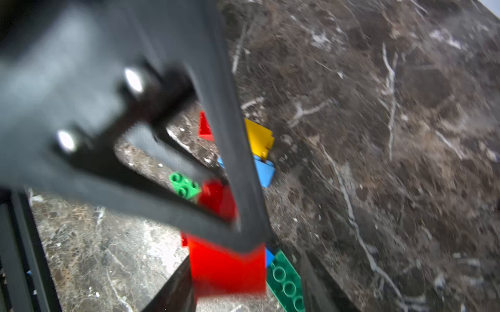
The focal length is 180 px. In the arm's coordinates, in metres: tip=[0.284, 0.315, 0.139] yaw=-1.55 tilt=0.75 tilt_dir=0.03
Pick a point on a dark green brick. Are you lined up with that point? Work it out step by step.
Dark green brick: pixel (288, 283)
Spot straight below the gripper: (248, 260)
Offset right in the image ≈ 0.040 m
Offset up in the image ≈ -0.042 m
Image right, in the arm's axes = (cos(yaw), sin(yaw)) = (cos(-1.55), sin(-1.55)) = (0.021, -1.000)
Image up, in the arm's axes = (-sin(yaw), cos(yaw)) = (1.000, 0.021)
Move = offset right × image right + offset up × image up = 0.040 × (0.021, -1.000) + (-0.042) × (1.000, 0.021) = (-0.041, -0.041) m
Goal = tip + move = (0.284, 0.315) + (-0.041, -0.041) = (0.243, 0.274) m
Distance to move = √((-0.041)² + (-0.041)²) = 0.058 m
Lined up (within 0.02 m)? 0.058 ≥ 0.02, so no
